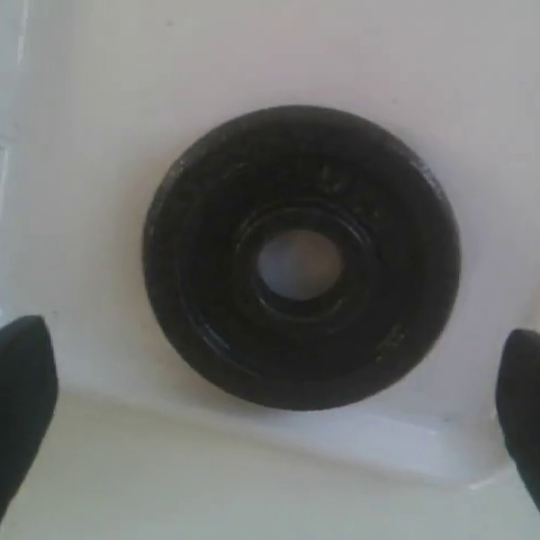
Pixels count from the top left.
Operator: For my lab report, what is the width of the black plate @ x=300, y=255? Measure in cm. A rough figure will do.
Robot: 9 centimetres
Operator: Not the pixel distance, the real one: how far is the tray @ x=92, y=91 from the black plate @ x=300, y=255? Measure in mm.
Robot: 80 millimetres
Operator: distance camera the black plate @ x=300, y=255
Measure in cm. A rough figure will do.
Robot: 18 centimetres
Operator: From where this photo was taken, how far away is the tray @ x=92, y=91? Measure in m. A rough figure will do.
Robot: 0.17 metres
